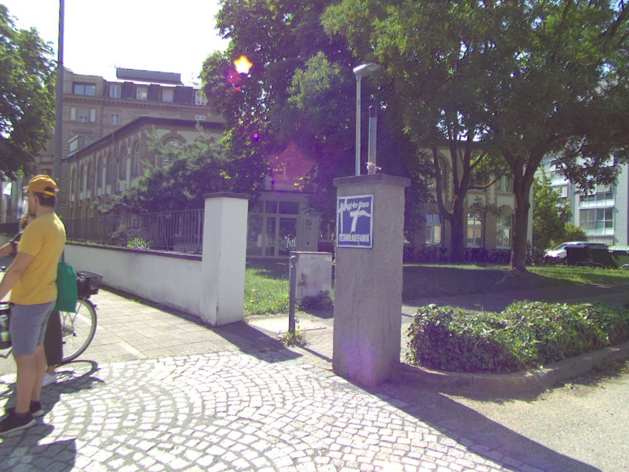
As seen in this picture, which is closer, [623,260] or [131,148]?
[623,260]

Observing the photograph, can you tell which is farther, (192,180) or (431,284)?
(192,180)

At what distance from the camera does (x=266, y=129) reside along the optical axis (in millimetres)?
19297

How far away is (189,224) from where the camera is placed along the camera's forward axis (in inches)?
317

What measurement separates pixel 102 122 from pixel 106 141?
72.5 feet

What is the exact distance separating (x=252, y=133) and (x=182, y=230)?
1500 cm

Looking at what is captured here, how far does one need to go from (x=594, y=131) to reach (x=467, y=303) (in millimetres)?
4240

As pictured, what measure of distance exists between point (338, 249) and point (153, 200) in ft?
55.5

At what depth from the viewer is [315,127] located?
13754 mm

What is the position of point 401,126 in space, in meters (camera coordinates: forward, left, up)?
(12.94, -2.38, 2.91)

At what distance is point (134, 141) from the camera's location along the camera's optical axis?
2828 cm

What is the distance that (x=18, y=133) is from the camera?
24654 mm

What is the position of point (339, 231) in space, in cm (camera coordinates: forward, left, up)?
(484, -25, 5)

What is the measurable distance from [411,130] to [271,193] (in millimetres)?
15875

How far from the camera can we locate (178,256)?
801 centimetres

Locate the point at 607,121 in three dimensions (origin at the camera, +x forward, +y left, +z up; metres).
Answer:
(9.28, -5.64, 2.12)

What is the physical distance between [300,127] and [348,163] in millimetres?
2038

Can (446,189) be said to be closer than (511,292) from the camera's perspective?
No

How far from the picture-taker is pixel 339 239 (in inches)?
191

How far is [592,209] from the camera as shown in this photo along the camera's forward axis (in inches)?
2188

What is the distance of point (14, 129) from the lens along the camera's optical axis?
2462cm

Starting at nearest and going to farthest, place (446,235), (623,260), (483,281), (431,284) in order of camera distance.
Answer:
(431,284) → (483,281) → (623,260) → (446,235)

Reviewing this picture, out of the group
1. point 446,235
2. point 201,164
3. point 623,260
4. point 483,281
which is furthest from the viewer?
point 446,235
